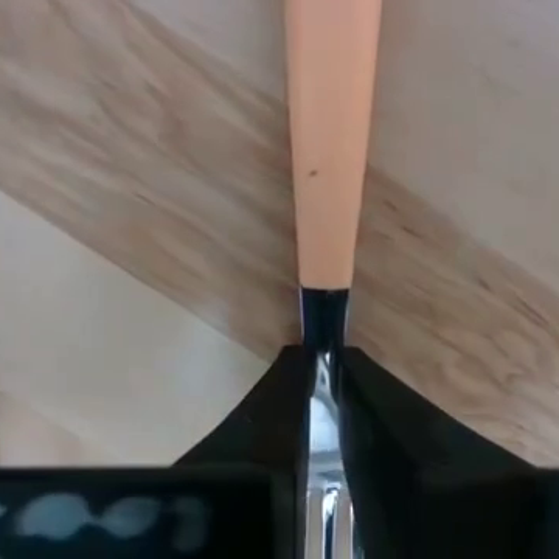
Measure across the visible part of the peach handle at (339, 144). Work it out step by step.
Actual size ≈ 1.2 cm
Edges: (292, 144), (367, 144)
Size in the image = 367 − 292 = 75 px
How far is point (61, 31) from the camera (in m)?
0.083
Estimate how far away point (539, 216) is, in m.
0.085
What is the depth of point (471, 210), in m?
0.086
